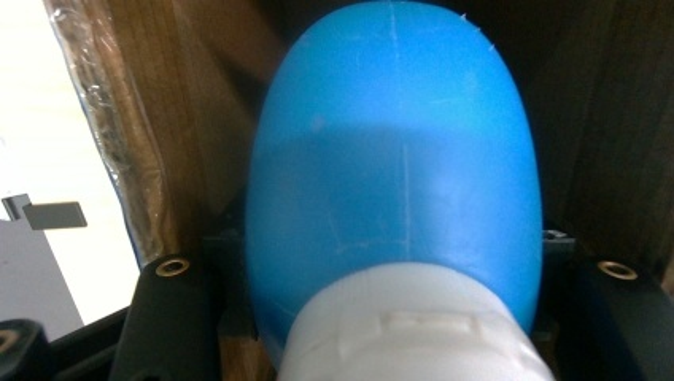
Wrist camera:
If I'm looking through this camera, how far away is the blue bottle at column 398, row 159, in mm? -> The blue bottle at column 398, row 159 sits about 66 millimeters away.
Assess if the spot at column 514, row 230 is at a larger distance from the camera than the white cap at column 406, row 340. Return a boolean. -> true
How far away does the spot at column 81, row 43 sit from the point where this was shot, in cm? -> 4.9 centimeters, roughly.
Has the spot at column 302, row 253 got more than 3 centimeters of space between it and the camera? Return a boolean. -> true
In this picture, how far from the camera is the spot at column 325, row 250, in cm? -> Close to 6.8 centimeters.
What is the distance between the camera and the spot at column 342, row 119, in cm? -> It's about 6.8 centimeters away.
